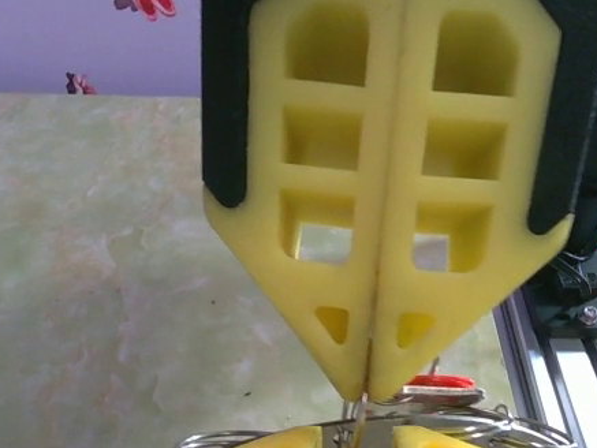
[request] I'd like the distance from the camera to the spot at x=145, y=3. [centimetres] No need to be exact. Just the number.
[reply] 66
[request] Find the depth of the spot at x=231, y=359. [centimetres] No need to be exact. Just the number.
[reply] 34
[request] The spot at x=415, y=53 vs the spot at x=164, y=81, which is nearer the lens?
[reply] spot at x=415, y=53
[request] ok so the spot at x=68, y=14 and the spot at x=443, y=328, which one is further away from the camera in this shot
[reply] spot at x=68, y=14
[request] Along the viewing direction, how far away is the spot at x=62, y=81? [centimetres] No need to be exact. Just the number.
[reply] 74
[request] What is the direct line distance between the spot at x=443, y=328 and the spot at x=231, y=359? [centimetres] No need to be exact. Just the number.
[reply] 28
